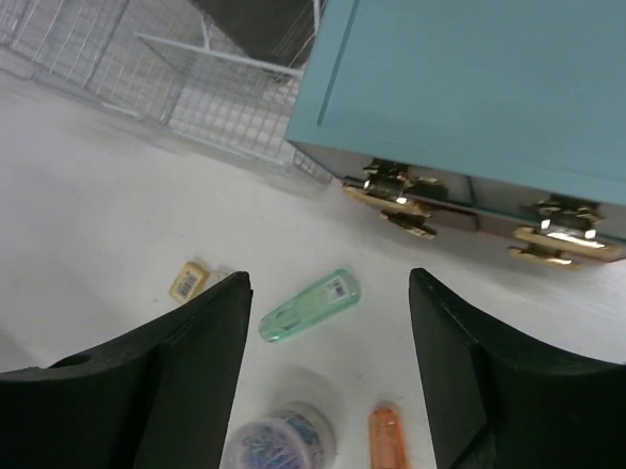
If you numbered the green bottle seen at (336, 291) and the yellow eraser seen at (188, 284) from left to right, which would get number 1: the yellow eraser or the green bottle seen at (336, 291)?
the yellow eraser
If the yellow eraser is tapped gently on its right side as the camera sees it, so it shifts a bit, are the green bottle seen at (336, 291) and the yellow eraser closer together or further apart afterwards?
further apart
